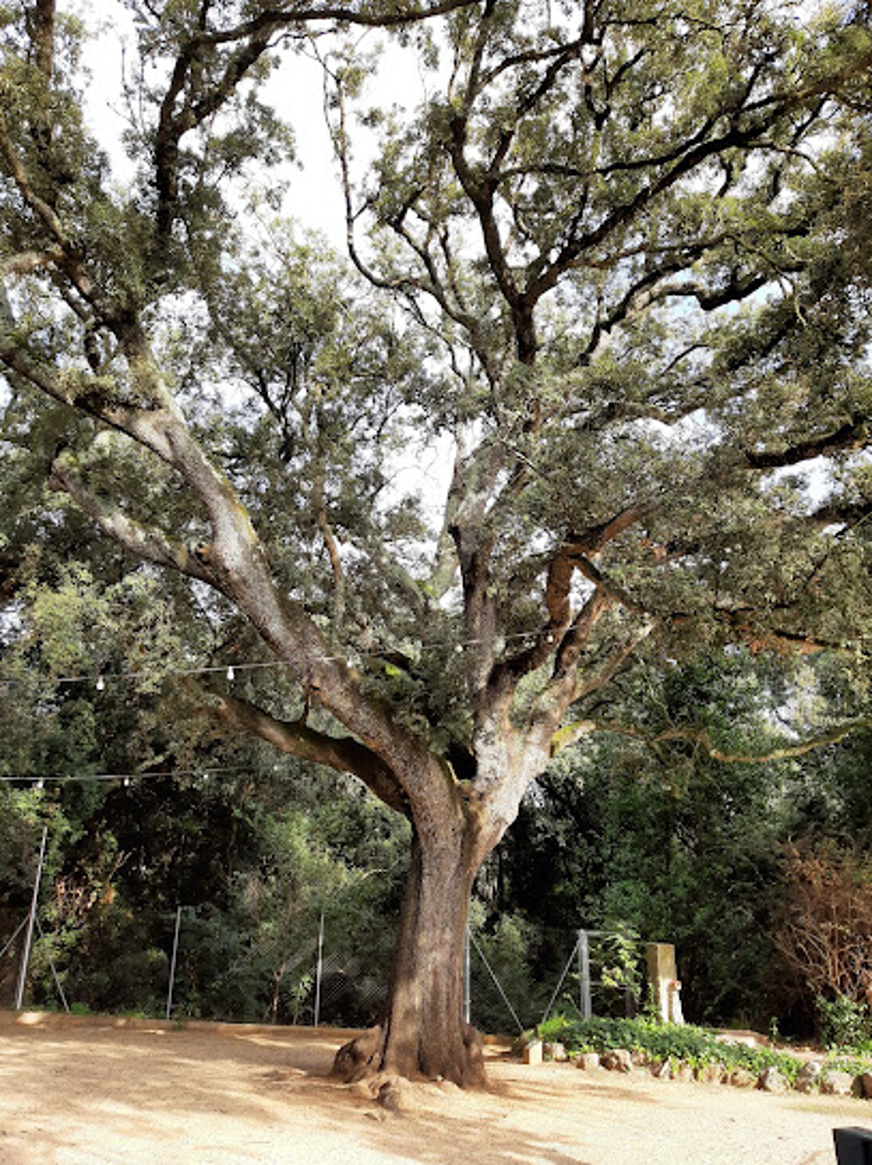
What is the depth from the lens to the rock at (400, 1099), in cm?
637.5
